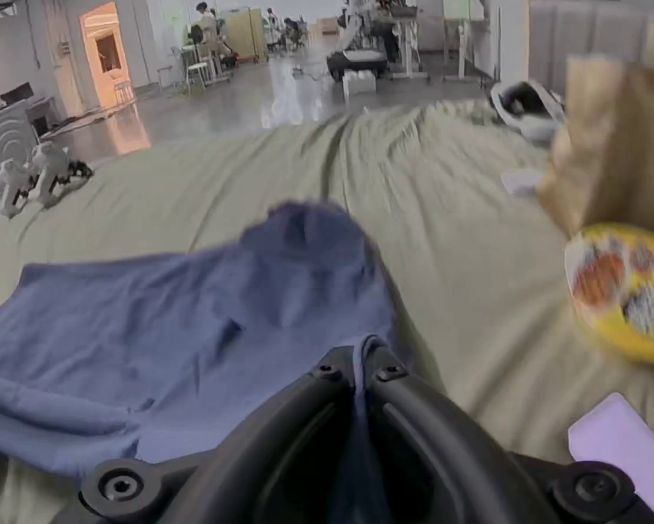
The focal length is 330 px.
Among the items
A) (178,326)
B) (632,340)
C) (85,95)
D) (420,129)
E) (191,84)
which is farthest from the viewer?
(85,95)

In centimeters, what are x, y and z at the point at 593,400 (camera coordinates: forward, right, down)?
(22.6, 23.6, 13.8)

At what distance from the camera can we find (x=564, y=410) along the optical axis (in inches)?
9.06

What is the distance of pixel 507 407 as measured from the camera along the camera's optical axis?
0.25 metres

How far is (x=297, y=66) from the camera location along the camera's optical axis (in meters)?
4.79

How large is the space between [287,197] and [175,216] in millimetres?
219

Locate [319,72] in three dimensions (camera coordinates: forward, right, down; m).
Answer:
(4.276, -0.153, -2.682)

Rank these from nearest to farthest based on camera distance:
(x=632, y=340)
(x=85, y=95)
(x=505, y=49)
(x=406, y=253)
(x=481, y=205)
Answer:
(x=632, y=340), (x=406, y=253), (x=481, y=205), (x=505, y=49), (x=85, y=95)

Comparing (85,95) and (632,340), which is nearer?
(632,340)

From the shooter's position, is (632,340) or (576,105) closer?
(632,340)

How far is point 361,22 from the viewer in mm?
3163

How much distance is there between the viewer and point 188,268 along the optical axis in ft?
1.47

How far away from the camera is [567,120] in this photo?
1.089 feet

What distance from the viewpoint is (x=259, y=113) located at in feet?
10.29

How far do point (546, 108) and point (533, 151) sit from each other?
131 mm

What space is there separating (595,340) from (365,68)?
3824 mm

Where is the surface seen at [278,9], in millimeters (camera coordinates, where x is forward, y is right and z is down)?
(5468, -1126, -5063)

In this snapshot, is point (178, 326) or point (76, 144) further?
point (76, 144)

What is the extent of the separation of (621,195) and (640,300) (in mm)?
155

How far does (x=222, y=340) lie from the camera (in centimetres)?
34.8

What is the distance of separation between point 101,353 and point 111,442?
14.2 cm

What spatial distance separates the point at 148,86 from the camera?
572.2cm

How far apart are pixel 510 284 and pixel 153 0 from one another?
767.1cm
